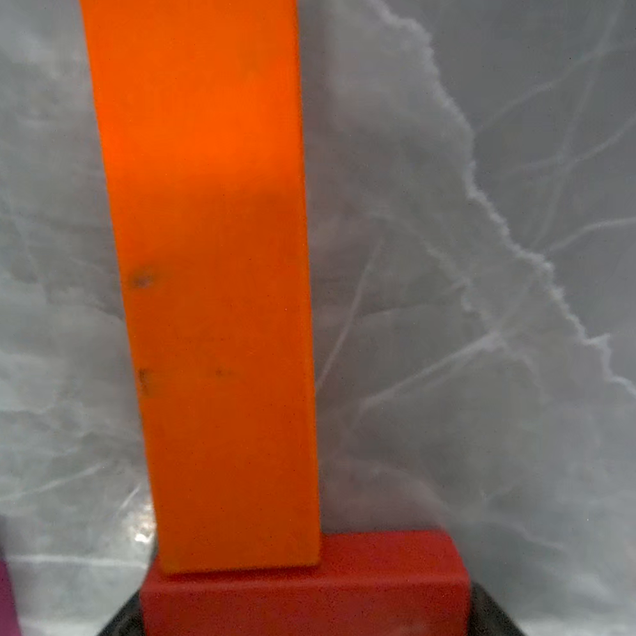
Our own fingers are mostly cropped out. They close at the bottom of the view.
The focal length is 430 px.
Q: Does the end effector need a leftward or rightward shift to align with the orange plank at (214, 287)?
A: left
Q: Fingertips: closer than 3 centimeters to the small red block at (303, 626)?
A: yes
